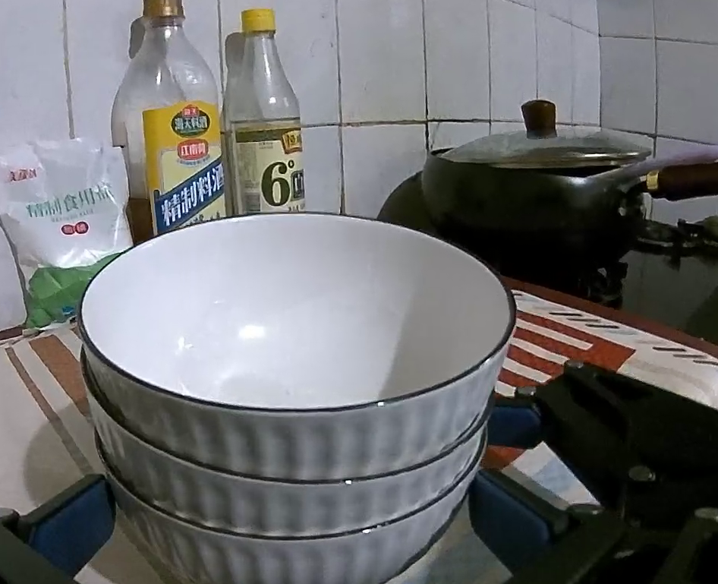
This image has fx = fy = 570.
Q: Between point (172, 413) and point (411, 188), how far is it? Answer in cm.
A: 61.3 centimeters
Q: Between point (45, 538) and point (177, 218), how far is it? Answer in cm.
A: 37.3 centimeters
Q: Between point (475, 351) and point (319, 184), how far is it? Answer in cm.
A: 48.4 centimeters
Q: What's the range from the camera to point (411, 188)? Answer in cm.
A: 69.1 centimeters
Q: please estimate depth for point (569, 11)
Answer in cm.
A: 94.8 centimeters
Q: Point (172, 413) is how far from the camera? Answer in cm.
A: 10.6 centimeters
